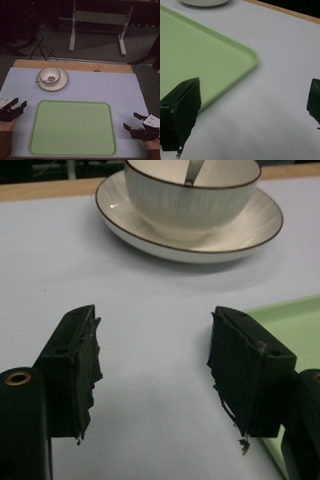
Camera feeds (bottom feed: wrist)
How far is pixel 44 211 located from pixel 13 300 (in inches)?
5.46

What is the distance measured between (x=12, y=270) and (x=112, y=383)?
0.136 metres

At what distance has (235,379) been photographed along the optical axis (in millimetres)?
90

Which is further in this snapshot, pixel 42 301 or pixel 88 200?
pixel 88 200

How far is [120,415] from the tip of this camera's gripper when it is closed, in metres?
0.070

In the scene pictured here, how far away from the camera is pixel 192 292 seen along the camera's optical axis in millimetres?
239

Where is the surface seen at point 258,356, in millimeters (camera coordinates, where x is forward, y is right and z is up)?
(78, 25, -10)

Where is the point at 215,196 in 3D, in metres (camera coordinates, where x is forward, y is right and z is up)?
(0.214, 0.039, 0.090)

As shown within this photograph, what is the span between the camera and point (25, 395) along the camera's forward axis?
62 mm

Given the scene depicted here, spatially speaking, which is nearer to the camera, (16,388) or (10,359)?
(16,388)

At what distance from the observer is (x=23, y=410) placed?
57 mm

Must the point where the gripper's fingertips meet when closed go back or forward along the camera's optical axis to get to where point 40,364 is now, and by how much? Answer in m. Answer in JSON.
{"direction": "back", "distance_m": 0.042}

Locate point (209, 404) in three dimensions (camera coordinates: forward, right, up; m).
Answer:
(0.174, 0.029, -0.050)

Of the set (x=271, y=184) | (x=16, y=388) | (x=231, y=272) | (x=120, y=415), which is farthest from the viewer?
(x=271, y=184)

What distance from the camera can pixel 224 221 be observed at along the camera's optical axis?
0.793 ft

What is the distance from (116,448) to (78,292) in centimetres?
12.2

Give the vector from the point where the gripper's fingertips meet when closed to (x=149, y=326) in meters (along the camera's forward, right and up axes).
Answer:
(0.095, -0.005, 0.002)

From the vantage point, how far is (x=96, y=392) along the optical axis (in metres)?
0.168

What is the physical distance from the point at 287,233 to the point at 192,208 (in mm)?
151

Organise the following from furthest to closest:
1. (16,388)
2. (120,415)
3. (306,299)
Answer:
(306,299) > (120,415) > (16,388)

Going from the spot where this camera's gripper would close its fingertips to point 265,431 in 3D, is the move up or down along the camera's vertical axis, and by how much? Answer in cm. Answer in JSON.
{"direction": "down", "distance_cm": 2.4}

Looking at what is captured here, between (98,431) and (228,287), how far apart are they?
6.24 inches

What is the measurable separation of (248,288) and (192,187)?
0.313 ft

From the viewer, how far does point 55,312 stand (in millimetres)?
204

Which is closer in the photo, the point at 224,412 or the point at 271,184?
the point at 224,412

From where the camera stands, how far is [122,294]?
226 millimetres

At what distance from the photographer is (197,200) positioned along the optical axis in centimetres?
21.5
